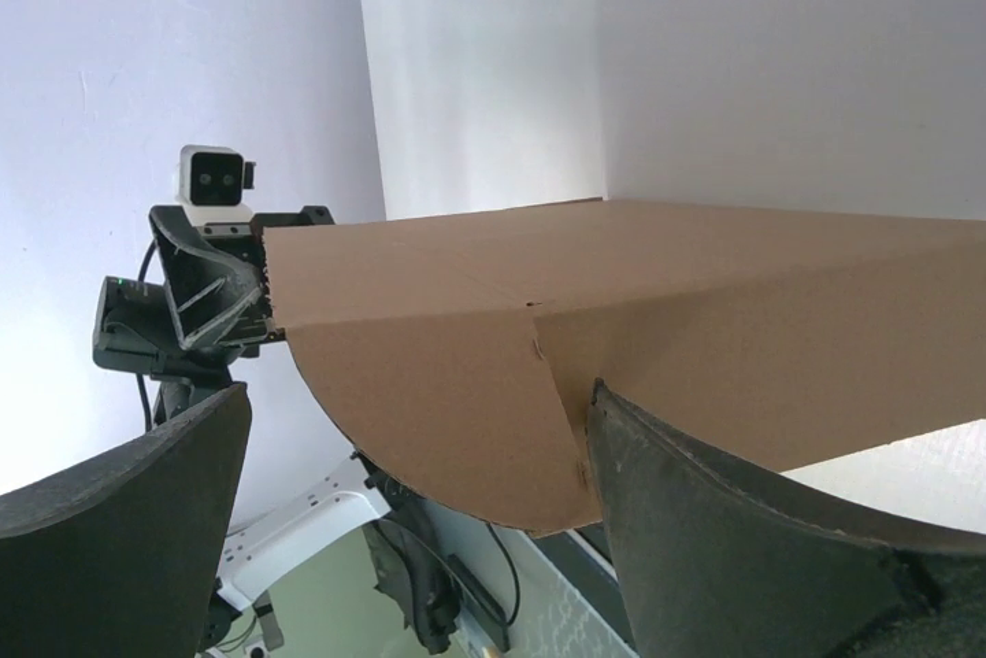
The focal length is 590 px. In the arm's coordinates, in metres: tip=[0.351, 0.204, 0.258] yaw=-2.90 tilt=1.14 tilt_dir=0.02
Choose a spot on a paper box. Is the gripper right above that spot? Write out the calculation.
Paper box: at (789, 328)
Going straight down, the gripper lands at: (928, 222)
Error right in the picture: about 0.023 m (as if seen from straight overhead; perspective puts the point's pixel left of the landing spot)
Error up in the picture: about 0.003 m
Picture right, in the arm's axes = (cos(yaw), sin(yaw)) = (cos(-2.90), sin(-2.90)) = (-0.971, -0.239)
Picture up, in the arm's axes = (-sin(yaw), cos(yaw)) = (0.239, -0.971)
Move = error right * picture right + error up * picture up = 0.023 * (-0.971, -0.239) + 0.003 * (0.239, -0.971) = (-0.022, -0.008) m
New position = tip + move = (0.351, 0.204) + (-0.022, -0.008) = (0.329, 0.196) m
Length of the move = sqrt((-0.022)^2 + (-0.008)^2) = 0.023 m
Lined up (within 0.02 m)? 0.023 >= 0.02, so no
